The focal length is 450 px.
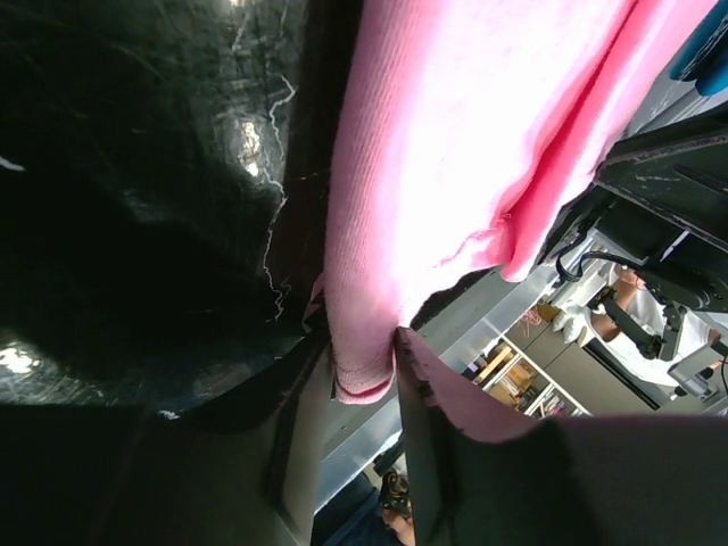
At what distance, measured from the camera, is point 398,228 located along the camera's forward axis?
101 millimetres

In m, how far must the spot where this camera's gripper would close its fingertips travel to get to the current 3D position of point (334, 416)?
0.126

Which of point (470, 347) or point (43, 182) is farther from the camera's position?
point (470, 347)

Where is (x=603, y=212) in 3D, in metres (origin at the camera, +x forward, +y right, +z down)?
(0.406, 0.219, -0.060)

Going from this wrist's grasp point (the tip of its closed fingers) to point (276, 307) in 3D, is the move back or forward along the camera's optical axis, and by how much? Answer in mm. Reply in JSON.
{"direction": "back", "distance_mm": 33}

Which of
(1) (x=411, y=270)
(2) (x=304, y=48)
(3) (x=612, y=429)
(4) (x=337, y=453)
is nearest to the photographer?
(3) (x=612, y=429)

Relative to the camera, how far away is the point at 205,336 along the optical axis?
0.100 m

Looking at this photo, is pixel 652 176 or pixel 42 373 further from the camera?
pixel 652 176

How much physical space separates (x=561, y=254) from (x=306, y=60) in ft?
1.309

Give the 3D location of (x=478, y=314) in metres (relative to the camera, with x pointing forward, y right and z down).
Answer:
(0.389, 0.099, 0.033)

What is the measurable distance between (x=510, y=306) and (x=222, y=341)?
1.624 feet

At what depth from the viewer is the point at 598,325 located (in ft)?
4.873

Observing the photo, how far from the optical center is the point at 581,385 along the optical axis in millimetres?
4593

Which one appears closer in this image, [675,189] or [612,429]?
[612,429]

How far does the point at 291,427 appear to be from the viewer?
7.6 centimetres

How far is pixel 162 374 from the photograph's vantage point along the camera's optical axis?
0.323 feet

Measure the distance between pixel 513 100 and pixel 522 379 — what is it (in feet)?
15.485

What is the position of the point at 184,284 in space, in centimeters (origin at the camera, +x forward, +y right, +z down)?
(8.3, -3.4, 0.1)

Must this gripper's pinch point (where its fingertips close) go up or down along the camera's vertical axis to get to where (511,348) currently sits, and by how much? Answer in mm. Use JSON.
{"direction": "down", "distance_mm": 727}

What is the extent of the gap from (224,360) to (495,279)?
0.256 metres

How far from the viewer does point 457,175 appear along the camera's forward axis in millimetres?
125

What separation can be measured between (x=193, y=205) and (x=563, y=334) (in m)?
5.500

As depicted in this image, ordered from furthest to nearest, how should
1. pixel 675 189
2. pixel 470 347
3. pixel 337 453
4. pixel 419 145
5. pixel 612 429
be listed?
pixel 470 347
pixel 337 453
pixel 675 189
pixel 419 145
pixel 612 429

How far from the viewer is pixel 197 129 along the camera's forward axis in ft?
0.201

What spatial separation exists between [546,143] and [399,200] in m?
0.100

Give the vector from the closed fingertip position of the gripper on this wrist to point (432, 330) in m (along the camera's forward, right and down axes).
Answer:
(0.143, 0.046, 0.016)

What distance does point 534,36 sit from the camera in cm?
10.3
